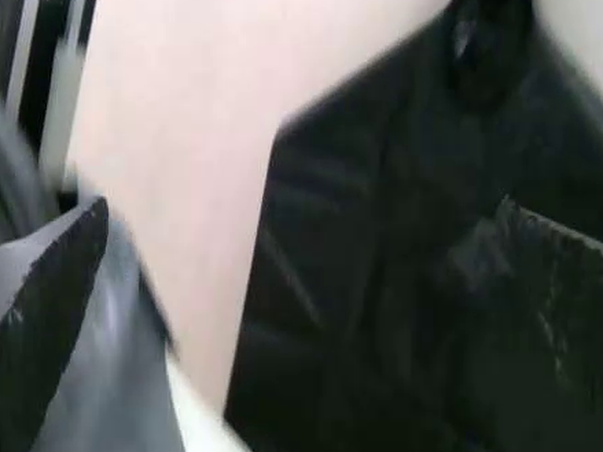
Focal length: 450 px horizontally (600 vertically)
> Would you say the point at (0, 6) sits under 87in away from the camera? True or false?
True.
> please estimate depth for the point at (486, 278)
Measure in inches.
13.1in.
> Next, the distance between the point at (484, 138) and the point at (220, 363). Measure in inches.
12.6in.
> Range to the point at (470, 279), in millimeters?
340mm.
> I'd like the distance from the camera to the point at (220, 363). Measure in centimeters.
49.7cm.
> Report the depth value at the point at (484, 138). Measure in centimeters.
33.7cm.
